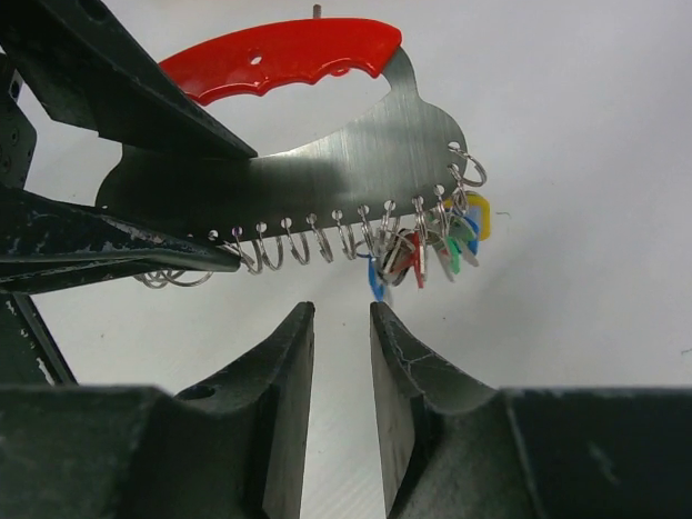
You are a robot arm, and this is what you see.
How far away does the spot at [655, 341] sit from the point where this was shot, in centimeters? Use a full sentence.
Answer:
In camera coordinates, the spot at [655, 341] has a depth of 24.9 cm.
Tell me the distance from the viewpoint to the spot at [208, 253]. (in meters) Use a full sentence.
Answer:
The estimated depth of the spot at [208, 253] from the camera is 0.150 m.
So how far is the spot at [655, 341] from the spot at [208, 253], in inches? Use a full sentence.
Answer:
The straight-line distance between the spot at [655, 341] and the spot at [208, 253] is 10.0 in.
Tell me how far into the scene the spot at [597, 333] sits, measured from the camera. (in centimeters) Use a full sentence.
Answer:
The estimated depth of the spot at [597, 333] from the camera is 25.8 cm.
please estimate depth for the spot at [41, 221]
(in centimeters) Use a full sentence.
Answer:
The camera is separated from the spot at [41, 221] by 10.2 cm.
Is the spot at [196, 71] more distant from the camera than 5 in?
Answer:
Yep
